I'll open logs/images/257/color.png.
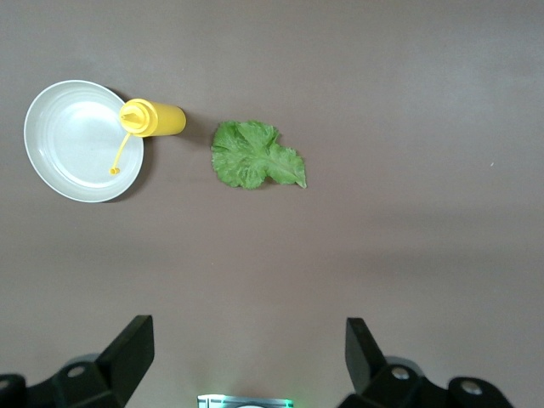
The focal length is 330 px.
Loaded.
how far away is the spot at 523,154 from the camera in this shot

54.0 cm

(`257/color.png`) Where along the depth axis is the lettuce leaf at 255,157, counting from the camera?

54.4 cm

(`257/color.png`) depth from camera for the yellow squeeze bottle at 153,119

41.3 cm

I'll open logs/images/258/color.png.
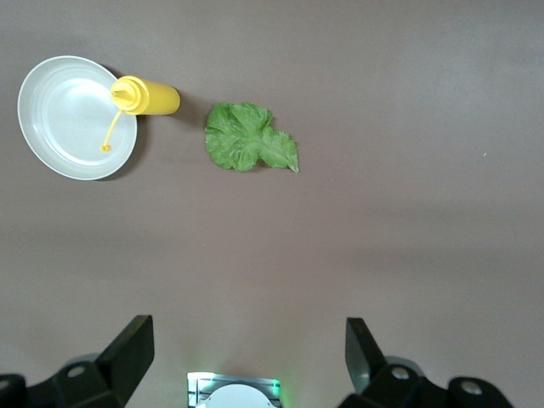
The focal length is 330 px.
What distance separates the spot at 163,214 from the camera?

60.0 cm

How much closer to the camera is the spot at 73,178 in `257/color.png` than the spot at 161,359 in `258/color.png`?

11.6 cm

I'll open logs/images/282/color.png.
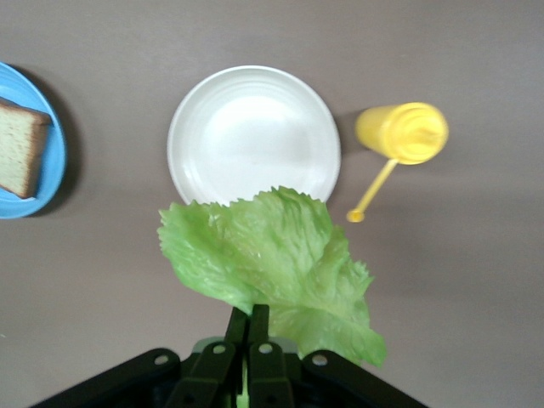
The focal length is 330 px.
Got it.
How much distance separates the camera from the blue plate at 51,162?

42.0 cm

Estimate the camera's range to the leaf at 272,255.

15.7 cm

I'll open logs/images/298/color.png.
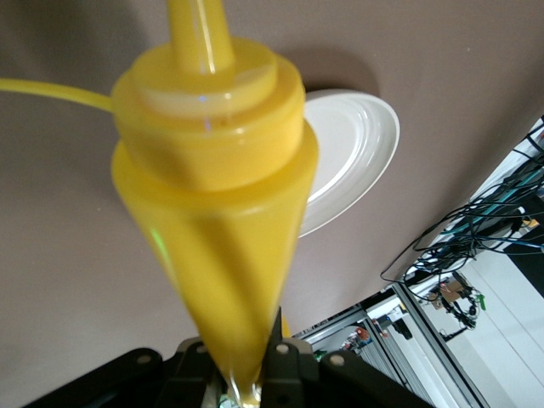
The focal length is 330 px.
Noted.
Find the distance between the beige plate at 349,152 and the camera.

32.3 cm

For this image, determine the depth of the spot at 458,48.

28.2 cm

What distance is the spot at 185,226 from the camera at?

8.1 cm

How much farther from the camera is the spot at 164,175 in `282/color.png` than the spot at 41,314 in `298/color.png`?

9.4 cm

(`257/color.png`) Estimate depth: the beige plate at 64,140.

55.5 cm

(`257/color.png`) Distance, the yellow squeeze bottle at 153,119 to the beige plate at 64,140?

25.0 cm

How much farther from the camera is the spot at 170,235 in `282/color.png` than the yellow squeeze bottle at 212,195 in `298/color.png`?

8.1 cm

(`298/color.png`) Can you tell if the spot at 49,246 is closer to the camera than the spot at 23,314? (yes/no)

yes

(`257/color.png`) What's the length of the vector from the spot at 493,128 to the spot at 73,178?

71.3 cm

